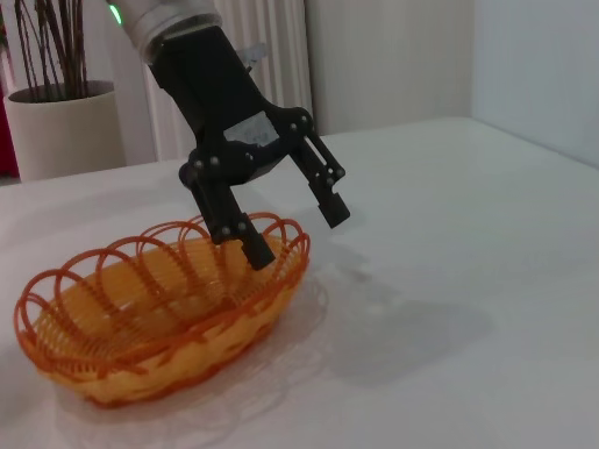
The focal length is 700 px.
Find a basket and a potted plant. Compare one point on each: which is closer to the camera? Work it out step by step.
Basket: at (164, 312), depth ≈ 43.4 cm
Potted plant: at (63, 118), depth ≈ 190.9 cm
Compare the depths: 43.4 < 190.9
Closer: basket
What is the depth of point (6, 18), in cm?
222.4
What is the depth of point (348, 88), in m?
1.51
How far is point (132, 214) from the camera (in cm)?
60.7
